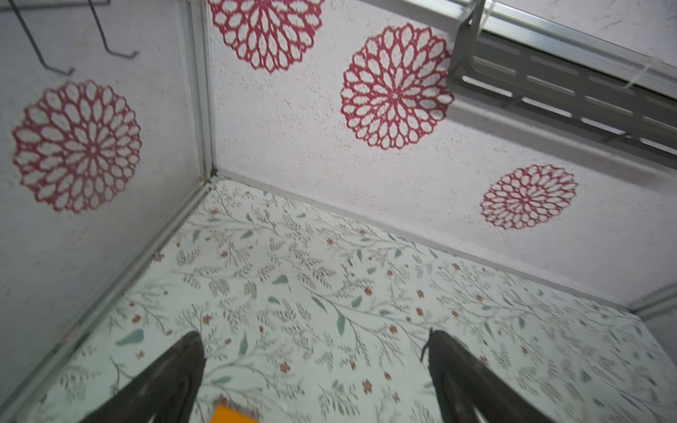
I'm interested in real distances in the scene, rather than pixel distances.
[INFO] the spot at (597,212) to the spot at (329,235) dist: 58.4 centimeters.
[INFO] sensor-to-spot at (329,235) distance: 54.9 centimeters.
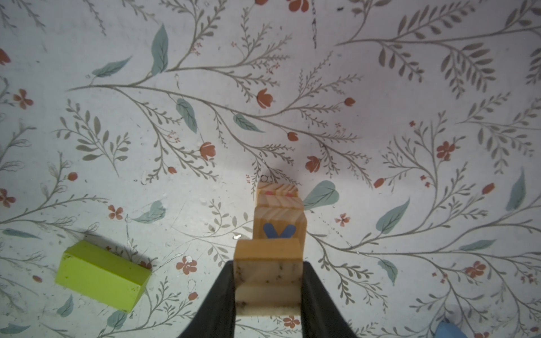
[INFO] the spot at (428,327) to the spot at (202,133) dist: 25.5 centimeters.
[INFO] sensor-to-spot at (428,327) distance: 17.3 centimeters.
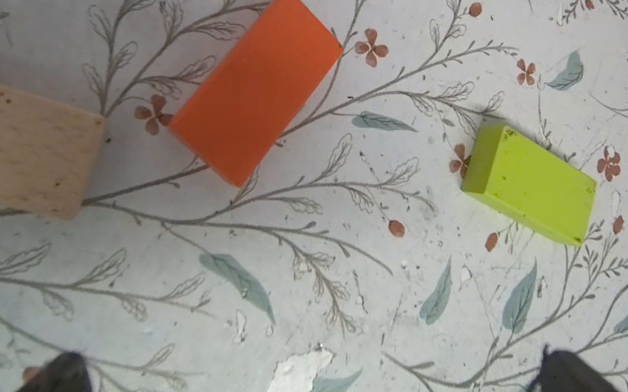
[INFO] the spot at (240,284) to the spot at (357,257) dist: 4.6 centimeters.
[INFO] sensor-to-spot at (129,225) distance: 16.0 centimeters.
